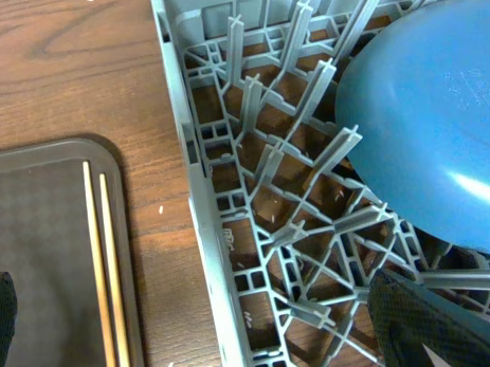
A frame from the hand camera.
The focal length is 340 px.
(1) Would the hand remain short of the blue plate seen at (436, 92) following a 0.21 metres forward move along its axis?
Solution: No
(2) Work out how much the end effector should move sideways and vertically to point at the blue plate. Give it in metres. Round it.
Solution: right by 0.15 / up by 0.03
